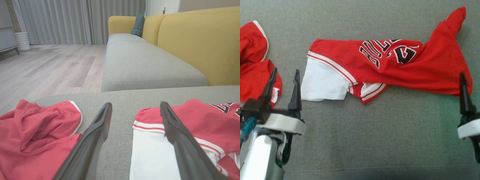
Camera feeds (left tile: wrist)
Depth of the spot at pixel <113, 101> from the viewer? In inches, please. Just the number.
14.0
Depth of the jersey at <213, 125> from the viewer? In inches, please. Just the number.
7.4
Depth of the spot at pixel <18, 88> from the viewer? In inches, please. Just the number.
50.6
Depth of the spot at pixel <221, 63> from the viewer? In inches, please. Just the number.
22.3
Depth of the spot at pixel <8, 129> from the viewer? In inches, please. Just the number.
7.8
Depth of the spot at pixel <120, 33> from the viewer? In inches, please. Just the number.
95.0
